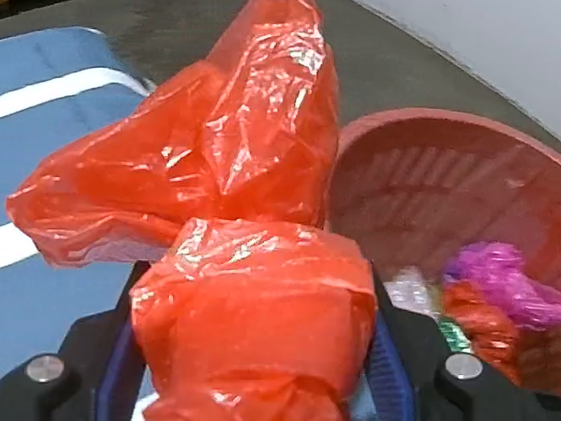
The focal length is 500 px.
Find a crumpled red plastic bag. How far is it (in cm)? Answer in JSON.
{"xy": [225, 208], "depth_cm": 10.3}
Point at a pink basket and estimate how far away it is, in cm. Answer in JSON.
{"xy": [426, 144], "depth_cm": 40.5}
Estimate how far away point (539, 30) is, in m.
1.214
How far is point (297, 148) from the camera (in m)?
0.106
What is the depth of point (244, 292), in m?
0.087
